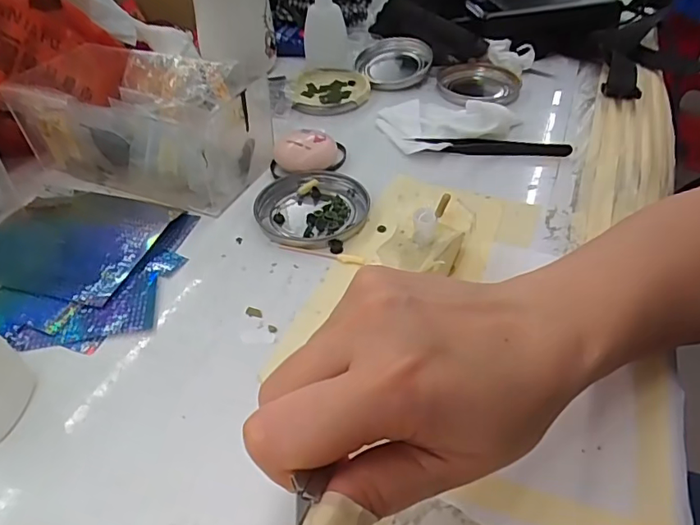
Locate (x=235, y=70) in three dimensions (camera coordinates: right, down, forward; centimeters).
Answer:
(-8.4, -14.1, 38.3)

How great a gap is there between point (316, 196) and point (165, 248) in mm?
112

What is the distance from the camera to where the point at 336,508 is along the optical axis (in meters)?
0.14

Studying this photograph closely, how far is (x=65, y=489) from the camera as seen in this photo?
23.1 cm

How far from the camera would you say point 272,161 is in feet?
1.33

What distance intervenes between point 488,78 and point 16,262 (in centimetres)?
44.7

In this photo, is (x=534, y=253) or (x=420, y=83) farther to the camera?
(x=420, y=83)

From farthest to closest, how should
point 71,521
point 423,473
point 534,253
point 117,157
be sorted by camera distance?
point 117,157 > point 534,253 > point 71,521 > point 423,473

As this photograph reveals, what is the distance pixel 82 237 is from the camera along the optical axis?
1.180ft

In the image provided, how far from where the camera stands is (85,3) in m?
0.44

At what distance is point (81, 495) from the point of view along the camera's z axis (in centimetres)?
22.9

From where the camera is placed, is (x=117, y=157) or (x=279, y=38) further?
(x=279, y=38)

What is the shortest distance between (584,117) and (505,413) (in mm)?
386

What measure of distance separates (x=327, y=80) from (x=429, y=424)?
1.450 ft

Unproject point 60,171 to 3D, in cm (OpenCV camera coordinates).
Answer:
(-23.0, -7.2, 41.4)

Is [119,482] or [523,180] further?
[523,180]

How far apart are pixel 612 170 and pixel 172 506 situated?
14.19 inches

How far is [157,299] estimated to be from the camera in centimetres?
31.5

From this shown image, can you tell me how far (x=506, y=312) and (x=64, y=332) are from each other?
0.25m

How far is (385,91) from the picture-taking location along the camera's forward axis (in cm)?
50.3

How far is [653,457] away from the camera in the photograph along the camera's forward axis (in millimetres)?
238

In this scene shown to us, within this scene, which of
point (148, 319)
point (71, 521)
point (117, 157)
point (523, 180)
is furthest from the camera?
point (523, 180)

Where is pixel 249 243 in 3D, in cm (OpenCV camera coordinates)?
(-6.7, -1.3, 34.9)
